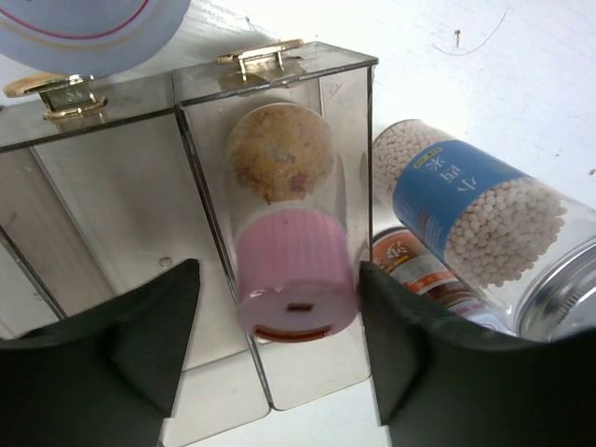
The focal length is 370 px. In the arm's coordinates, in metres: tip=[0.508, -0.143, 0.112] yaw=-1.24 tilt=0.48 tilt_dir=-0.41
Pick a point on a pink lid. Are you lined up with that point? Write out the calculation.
Pink lid: at (296, 295)
Where the gripper would land: (278, 268)
Gap right in the image ≈ -0.004 m
Gap up in the image ≈ 0.011 m, after correcting for the viewing angle (in raw pixels, the point is below the landing spot)
Image right, in the arm's axes = (cos(yaw), sin(yaw)) = (cos(-1.24), sin(-1.24)) = (0.325, -0.946)
Image up, in the arm's axes = (-sin(yaw), cos(yaw)) = (0.946, 0.325)
Move = gap right · image right + gap up · image up = -0.004 · (0.325, -0.946) + 0.011 · (0.946, 0.325) = (0.009, 0.007) m
Target = tip + move = (0.508, -0.143) + (0.009, 0.007) = (0.517, -0.136) m
Distance to move = √(0.009² + 0.007²) = 0.011 m
Lined up (within 0.02 m)? 0.011 < 0.02, so yes
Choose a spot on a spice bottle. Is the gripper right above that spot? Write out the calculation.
Spice bottle: at (518, 239)
Where the gripper would land: (278, 268)
Gap right in the image ≈ 0.090 m
Gap up in the image ≈ 0.012 m
Image right, in the arm's axes = (cos(yaw), sin(yaw)) = (cos(-1.24), sin(-1.24)) = (0.325, -0.946)
Image up, in the arm's axes = (-sin(yaw), cos(yaw)) = (0.946, 0.325)
Move = gap right · image right + gap up · image up = 0.090 · (0.325, -0.946) + 0.012 · (0.946, 0.325) = (0.041, -0.081) m
Target = tip + move = (0.508, -0.143) + (0.041, -0.081) = (0.549, -0.224) m
Distance to move = √(0.041² + (-0.081)²) = 0.091 m
Lined up (within 0.02 m)? 0.091 ≥ 0.02, so no
